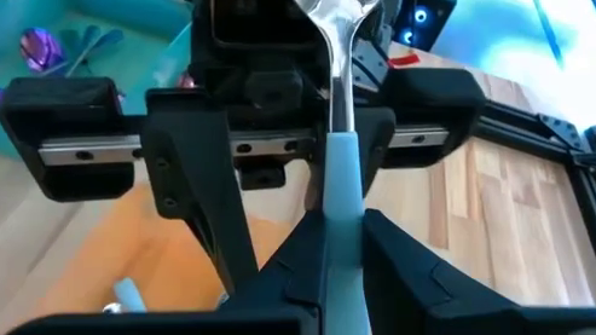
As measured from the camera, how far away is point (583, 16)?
325.6 centimetres

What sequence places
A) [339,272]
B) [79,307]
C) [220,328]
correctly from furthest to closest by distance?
[79,307]
[339,272]
[220,328]

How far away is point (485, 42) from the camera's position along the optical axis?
8.398 ft

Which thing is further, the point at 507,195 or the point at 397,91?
the point at 507,195

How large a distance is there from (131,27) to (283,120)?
458 mm

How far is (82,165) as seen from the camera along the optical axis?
0.544 feet

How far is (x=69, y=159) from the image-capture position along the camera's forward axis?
0.152 metres

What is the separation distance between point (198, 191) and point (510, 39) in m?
3.102

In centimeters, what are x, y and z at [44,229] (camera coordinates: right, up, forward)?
(-21.3, -5.2, 33.9)

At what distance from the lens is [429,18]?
1795 mm

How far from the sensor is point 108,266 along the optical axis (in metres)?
0.330

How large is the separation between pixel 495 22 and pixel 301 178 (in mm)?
2976

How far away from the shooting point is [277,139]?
6.61 inches

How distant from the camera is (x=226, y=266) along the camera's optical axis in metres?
0.126

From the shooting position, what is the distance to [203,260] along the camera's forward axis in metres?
0.349

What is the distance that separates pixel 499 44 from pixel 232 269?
2955mm

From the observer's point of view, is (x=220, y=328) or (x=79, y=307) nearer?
(x=220, y=328)

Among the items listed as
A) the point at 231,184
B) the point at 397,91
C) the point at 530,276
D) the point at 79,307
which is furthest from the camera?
the point at 530,276

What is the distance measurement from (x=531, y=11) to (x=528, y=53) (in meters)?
0.780

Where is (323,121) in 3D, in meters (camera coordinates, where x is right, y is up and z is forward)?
(0.011, 0.019, 0.162)

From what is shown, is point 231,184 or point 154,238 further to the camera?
point 154,238

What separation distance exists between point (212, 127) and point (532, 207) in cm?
47.0

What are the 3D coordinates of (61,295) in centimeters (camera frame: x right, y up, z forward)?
(-18.1, -9.8, 30.7)
